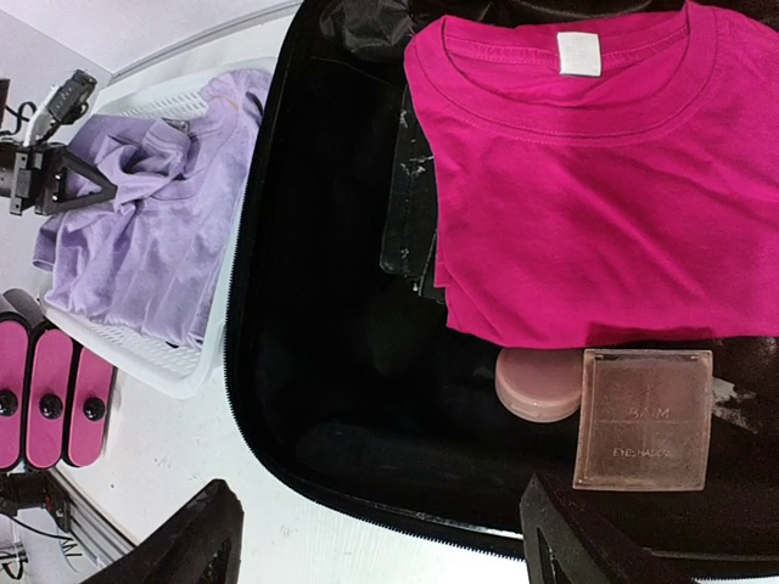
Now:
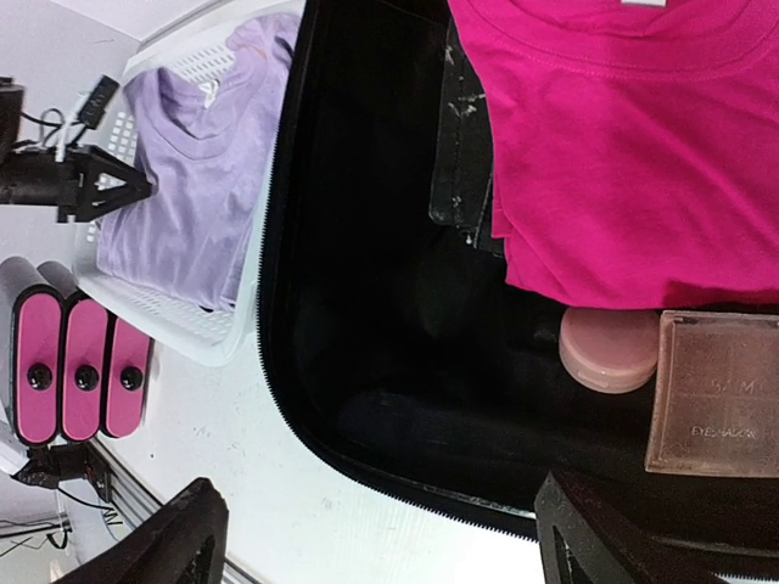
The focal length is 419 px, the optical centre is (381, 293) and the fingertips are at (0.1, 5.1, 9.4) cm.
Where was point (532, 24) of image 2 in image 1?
[478, 95]
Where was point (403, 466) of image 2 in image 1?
[357, 488]
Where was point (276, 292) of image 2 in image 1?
[242, 332]
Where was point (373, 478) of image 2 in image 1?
[330, 499]
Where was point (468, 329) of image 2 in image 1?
[414, 367]
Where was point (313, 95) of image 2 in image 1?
[281, 152]
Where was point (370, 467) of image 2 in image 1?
[328, 489]
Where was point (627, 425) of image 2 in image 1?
[555, 449]
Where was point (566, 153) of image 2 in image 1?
[501, 213]
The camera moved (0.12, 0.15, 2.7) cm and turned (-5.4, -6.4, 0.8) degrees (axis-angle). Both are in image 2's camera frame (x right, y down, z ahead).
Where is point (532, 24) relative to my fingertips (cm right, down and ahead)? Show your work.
In image 1: (478, 95)
Lens distortion: too large to triangulate
Estimated depth ≈ 17.6 cm
Right of the camera ≈ 7.8 cm
Down from the camera ≈ -13.9 cm
Offset = (right, down, depth) - fingertips = (7.8, -13.9, 17.6) - (0.1, 5.1, 9.4) = (7.7, -19.0, 8.2) cm
Would closing now pinch that exact spot? no
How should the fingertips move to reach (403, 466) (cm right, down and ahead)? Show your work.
In image 1: (357, 488)
Lens distortion: too large to triangulate
Estimated depth ≈ 17.8 cm
Right of the camera ≈ 1.0 cm
Down from the camera ≈ 7.8 cm
Offset = (right, down, depth) - fingertips = (1.0, 7.8, 17.8) - (0.1, 5.1, 9.4) = (0.9, 2.7, 8.4) cm
Would closing now pinch that exact spot? no
